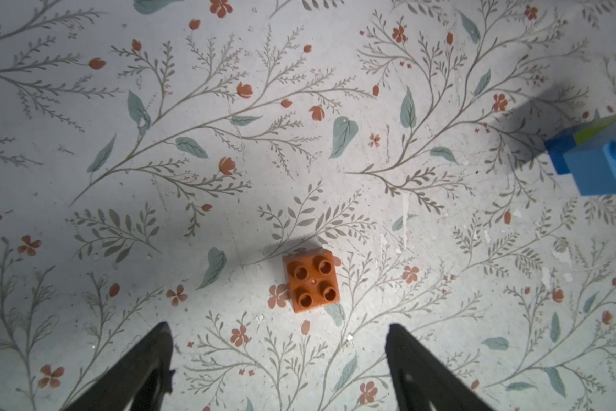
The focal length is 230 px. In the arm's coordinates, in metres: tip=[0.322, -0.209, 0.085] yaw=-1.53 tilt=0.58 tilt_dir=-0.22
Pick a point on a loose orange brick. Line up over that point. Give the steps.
Loose orange brick: pixel (312, 280)
Where the gripper would land: (270, 291)
Error right in the picture ≈ 0.024 m
Error up in the picture ≈ 0.010 m
Picture right, in the arm's axes = (cos(yaw), sin(yaw)) = (cos(-1.53), sin(-1.53)) = (0.041, -0.999)
Picture up, in the arm's axes = (-sin(yaw), cos(yaw)) = (0.999, 0.041)
Move = error right × picture right + error up × picture up = 0.024 × (0.041, -0.999) + 0.010 × (0.999, 0.041) = (0.011, -0.024) m
New position = tip + move = (0.322, -0.209) + (0.011, -0.024) = (0.333, -0.233) m
Length of the move = √(0.011² + (-0.024)²) = 0.026 m
Lined up before the move (within 0.02 m)? 0.026 ≥ 0.02, so no
